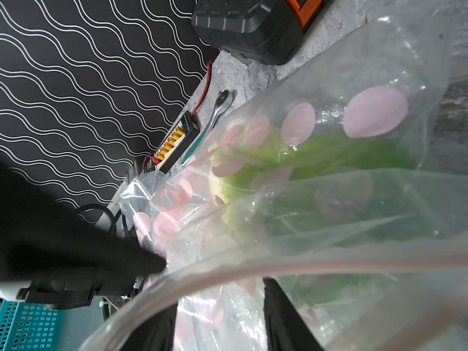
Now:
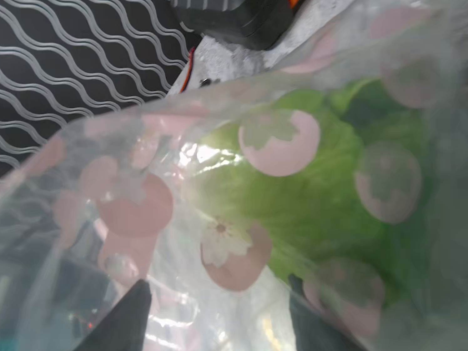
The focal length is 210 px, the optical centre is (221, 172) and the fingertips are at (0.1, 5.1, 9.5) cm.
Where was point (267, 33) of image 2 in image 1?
[280, 50]
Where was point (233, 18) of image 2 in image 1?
[249, 39]
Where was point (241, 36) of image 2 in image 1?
[256, 53]
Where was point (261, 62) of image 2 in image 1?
[274, 75]
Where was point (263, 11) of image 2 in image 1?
[276, 32]
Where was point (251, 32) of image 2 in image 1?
[266, 50]
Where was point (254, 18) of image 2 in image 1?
[268, 39]
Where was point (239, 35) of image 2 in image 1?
[255, 52]
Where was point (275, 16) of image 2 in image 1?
[287, 37]
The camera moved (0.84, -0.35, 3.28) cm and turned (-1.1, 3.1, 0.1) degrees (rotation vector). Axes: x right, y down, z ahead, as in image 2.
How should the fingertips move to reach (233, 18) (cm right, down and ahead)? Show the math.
Match in image 1: (249, 39)
Lens distortion: small
Corrected for the turn = (249, 39) rotated by (1.1, -3.1, -0.1) degrees = (238, 34)
Disparity in y = 34 - 18 = 16 px
Pixels from centre = 34 - 172 = -138 px
Depth = (focal length * move down - pixels from centre * move ahead) / disparity = (210 * (-0.35) - (-138) * 3.28) / 16 = (-73.5 - (-452.64)) / 16 = 379.14 / 16 = 23.7 cm
Right of the camera ~ 1.4 cm
Down from the camera ~ -16.1 cm
Offset = (right, down, depth) - fingertips = (1.4, -16.1, 23.7) - (0.1, 5.1, 9.5) = (1.3, -21.2, 14.2) cm
Between the fingers? no
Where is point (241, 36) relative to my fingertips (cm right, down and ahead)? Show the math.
Match in image 1: (256, 53)
Lens distortion: small, but non-square pixels can throw off triangulation
Depth ~ 25.5 cm
Right of the camera ~ 2.4 cm
Down from the camera ~ -15.4 cm
Offset = (right, down, depth) - fingertips = (2.4, -15.4, 25.5) - (0.1, 5.1, 9.5) = (2.3, -20.5, 16.0) cm
Between the fingers? no
